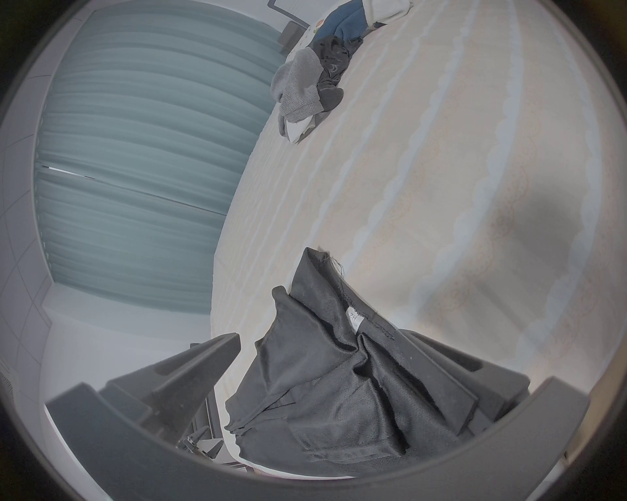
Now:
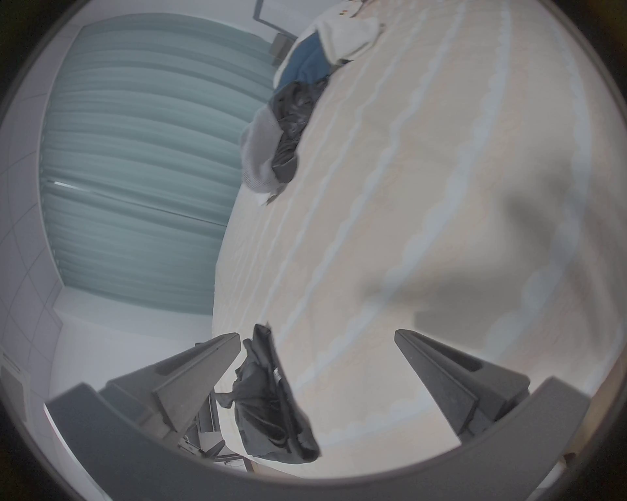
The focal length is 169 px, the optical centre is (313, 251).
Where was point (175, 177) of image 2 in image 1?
[177, 161]
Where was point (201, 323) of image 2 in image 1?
[199, 323]
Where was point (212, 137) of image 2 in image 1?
[218, 120]
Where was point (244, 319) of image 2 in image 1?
[266, 278]
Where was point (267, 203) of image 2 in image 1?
[300, 139]
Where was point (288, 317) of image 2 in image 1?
[373, 213]
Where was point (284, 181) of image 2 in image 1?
[327, 108]
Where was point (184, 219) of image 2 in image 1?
[184, 207]
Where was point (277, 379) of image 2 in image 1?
[358, 324]
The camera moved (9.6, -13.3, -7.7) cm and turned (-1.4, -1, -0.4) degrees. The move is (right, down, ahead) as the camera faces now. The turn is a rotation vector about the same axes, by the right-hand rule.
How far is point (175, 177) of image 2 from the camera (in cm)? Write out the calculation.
Match in image 1: (177, 161)
Lens distortion: too large to triangulate
Depth by eye ≈ 113.0 cm
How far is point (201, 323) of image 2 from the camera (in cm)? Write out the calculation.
Match in image 1: (199, 323)
Lens distortion: too large to triangulate
Depth by eye ≈ 215.3 cm
